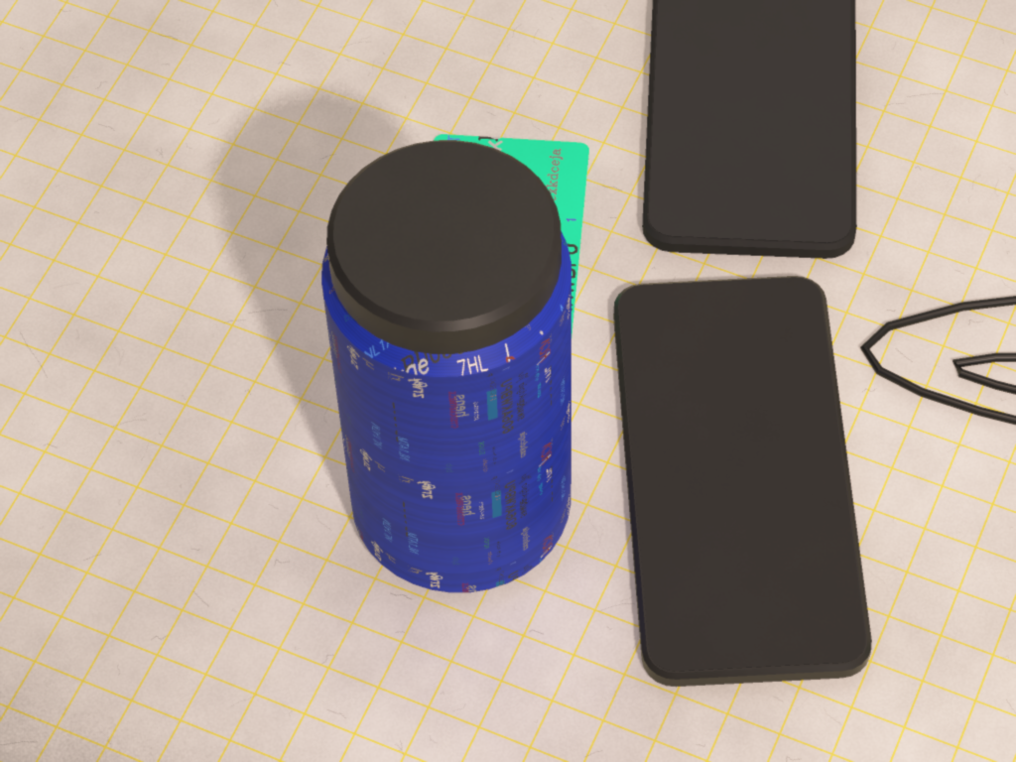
Input: What distance separates the phone at pixel (738, 483) from the camera?
Output: The depth is 0.864 metres.
Input: If I'm looking through this camera, how far away is the jar at pixel (451, 362)?
Output: 0.741 metres or so.
Input: Check: the surface at (736, 400) nearer than 0.5 metres to camera?
Output: No.
Input: How far does the surface at (698, 532) lie from the point of view of this shot?
Output: 0.855 metres or so.
Input: the depth at the surface at (664, 45)?
Output: Roughly 0.959 metres from the viewpoint.
Input: I'm checking: the surface at (319, 324) further than 0.6 metres from the camera?
Output: Yes.
Input: How far from the camera would you say the surface at (803, 48) is?
Output: About 0.957 metres from the camera.
Input: what depth is the surface at (25, 386) at
Output: Roughly 0.898 metres from the viewpoint.
